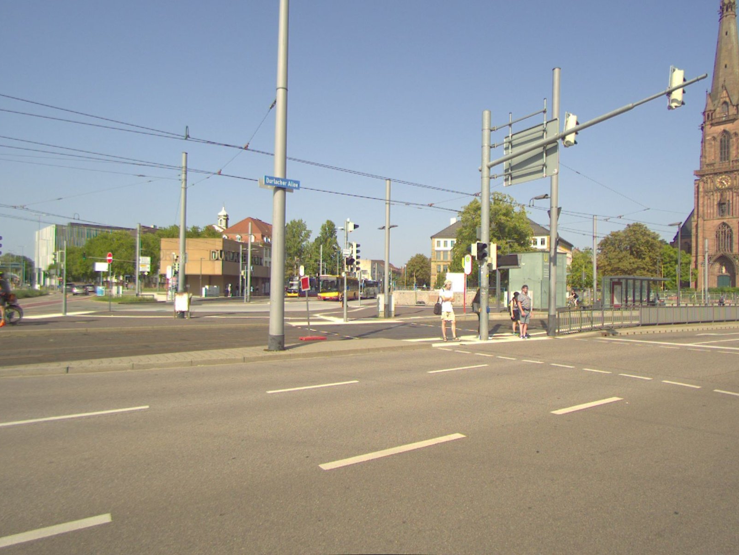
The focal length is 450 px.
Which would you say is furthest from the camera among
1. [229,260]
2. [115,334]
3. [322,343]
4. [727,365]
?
[229,260]

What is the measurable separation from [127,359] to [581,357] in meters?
9.02

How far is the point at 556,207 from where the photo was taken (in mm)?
15928

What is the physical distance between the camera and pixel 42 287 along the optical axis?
2639 inches

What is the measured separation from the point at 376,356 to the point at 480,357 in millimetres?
2189

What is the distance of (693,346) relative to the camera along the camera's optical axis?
11665 millimetres

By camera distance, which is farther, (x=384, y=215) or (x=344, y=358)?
(x=384, y=215)

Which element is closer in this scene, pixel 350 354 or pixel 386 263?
pixel 350 354

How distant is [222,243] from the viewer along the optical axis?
61.8 m

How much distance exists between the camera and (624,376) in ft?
23.9

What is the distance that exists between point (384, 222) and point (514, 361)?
55.3ft

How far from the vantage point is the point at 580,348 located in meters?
11.2

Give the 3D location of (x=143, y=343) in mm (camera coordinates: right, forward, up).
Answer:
(-5936, 12162, -1682)

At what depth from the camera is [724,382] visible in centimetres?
676

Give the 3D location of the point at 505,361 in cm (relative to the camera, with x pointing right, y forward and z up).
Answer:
(265, 876, -158)

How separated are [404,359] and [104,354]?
5.95 metres

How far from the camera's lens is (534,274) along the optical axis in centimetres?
3251

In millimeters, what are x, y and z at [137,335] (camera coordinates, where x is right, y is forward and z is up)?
(-7063, 14105, -1701)

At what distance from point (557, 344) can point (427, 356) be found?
4298mm

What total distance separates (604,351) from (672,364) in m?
2.23

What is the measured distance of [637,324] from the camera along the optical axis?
18786mm

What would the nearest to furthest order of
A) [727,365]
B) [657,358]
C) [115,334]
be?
1. [727,365]
2. [657,358]
3. [115,334]
